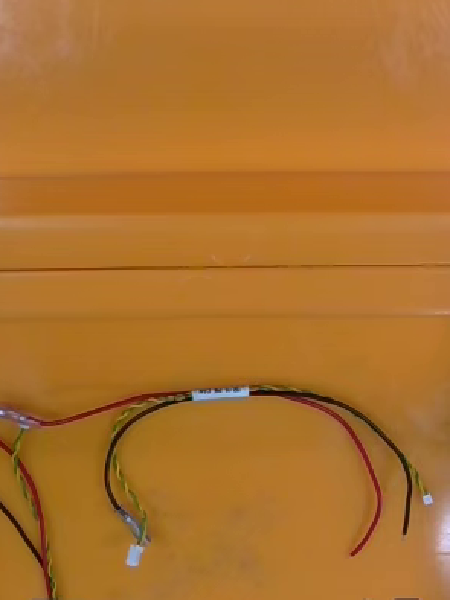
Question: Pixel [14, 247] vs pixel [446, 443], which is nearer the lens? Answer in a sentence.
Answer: That would be pixel [14, 247].

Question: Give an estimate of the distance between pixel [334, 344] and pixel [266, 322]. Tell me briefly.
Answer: Roughly 0.030 m.

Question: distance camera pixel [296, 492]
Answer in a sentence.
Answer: The depth is 0.266 m.

